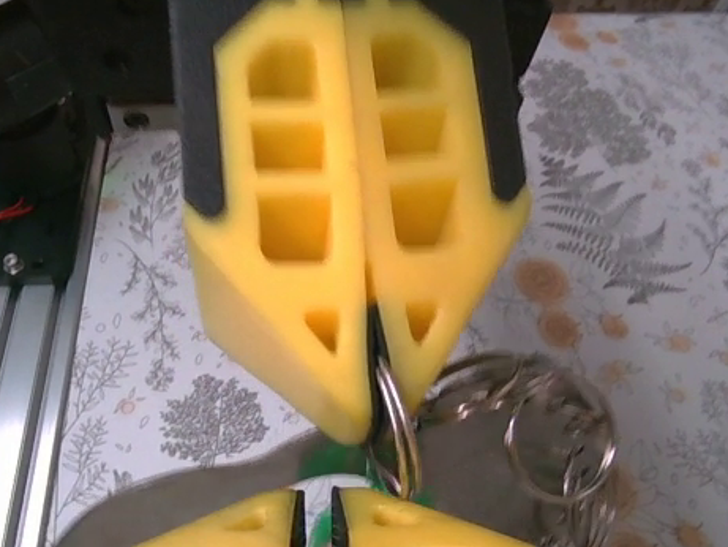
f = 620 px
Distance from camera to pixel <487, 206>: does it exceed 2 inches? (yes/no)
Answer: yes
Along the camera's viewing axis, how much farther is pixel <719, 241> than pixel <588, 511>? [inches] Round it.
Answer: Along the optical axis, pixel <719, 241> is offset behind pixel <588, 511> by 6 inches.
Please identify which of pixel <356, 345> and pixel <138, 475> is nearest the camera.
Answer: From the camera's viewpoint, the closer of pixel <356, 345> and pixel <138, 475> is pixel <356, 345>.
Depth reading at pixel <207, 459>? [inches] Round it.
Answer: The depth of pixel <207, 459> is 14 inches.
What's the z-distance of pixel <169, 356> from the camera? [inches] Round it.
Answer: The distance between the lens and pixel <169, 356> is 15 inches.
